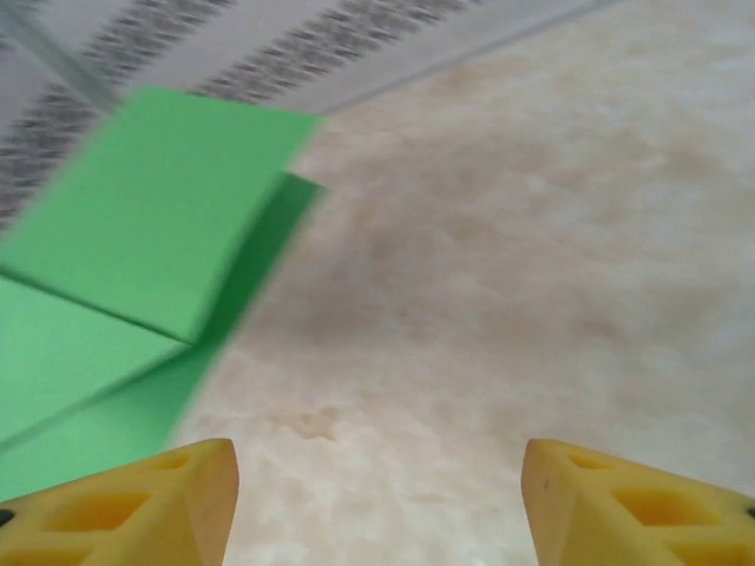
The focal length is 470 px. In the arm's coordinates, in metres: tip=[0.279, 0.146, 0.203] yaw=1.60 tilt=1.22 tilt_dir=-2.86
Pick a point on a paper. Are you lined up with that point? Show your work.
Paper: pixel (155, 236)
Going straight down, the gripper lands: below the image
Error right in the image ≈ -0.079 m
Error up in the image ≈ 0.088 m
Image right, in the arm's axes = (cos(yaw), sin(yaw)) = (cos(1.60), sin(1.60)) = (-0.029, 1.000)
Image up, in the arm's axes = (-sin(yaw), cos(yaw)) = (-1.000, -0.029)
Move = error right × image right + error up × image up = -0.079 × (-0.029, 1.000) + 0.088 × (-1.000, -0.029) = (-0.086, -0.082) m
Target = tip + move = (0.279, 0.146) + (-0.086, -0.082) = (0.193, 0.064) m
Length of the move = √((-0.086)² + (-0.082)²) = 0.119 m
Lined up (within 0.02 m)? 0.119 ≥ 0.02, so no
